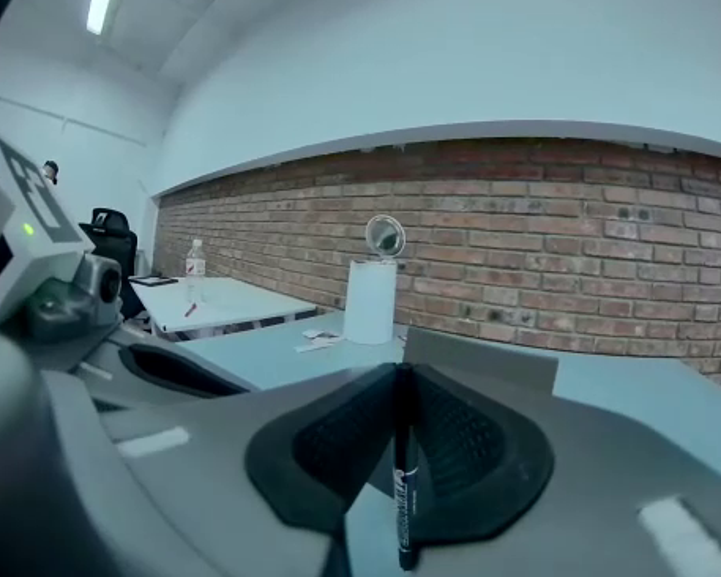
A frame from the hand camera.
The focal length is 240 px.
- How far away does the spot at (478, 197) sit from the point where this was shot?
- About 64.4 cm.
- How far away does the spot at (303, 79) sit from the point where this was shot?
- About 89.5 cm.
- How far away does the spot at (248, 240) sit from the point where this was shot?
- About 132.7 cm.
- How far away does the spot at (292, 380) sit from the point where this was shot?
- About 42.0 cm.
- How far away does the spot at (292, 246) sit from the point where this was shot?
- About 111.1 cm.
